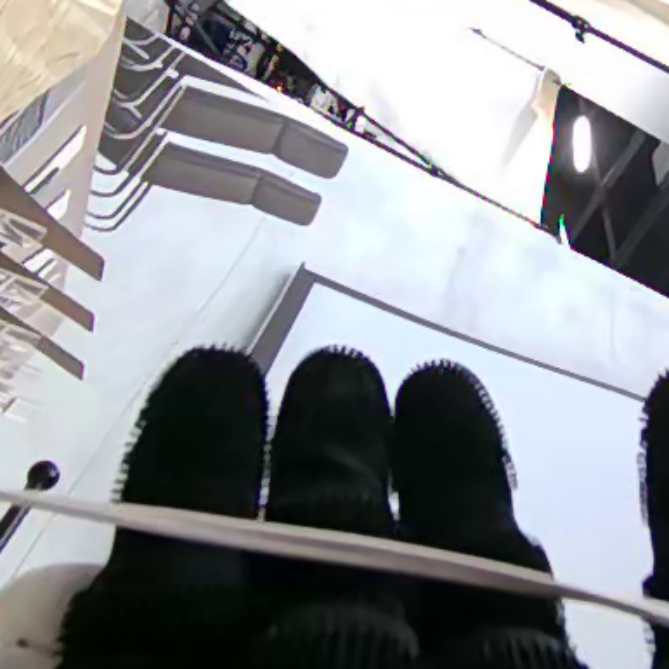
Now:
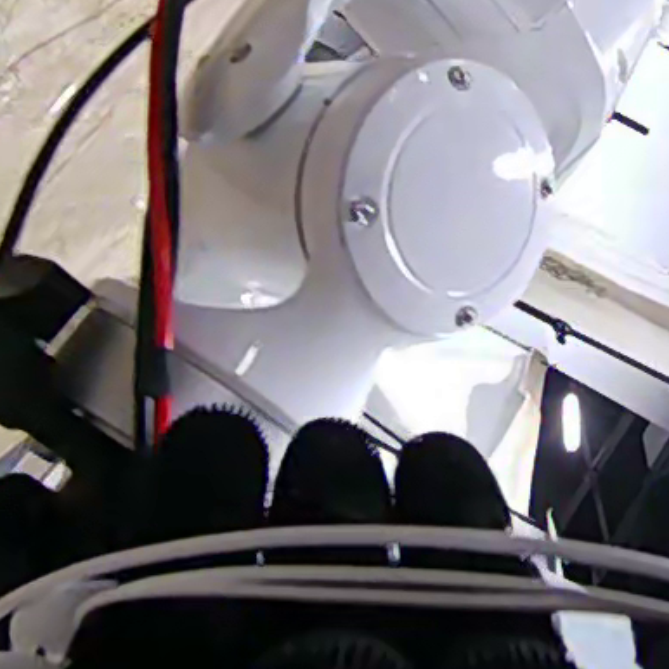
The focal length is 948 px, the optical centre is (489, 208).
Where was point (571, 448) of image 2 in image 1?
[581, 168]
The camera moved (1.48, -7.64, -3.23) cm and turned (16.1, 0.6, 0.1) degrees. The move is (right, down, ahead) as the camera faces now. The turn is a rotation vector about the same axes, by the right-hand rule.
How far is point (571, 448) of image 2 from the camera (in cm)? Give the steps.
Match in image 1: (581, 168)
Lens distortion: small
With the camera's turn undone = (581, 168) rotated by (-16.1, -0.6, -0.1) degrees = (574, 439)
Disparity in y = 439 - 448 = -9 px, too small to triangulate
Depth ≈ 574.2 cm
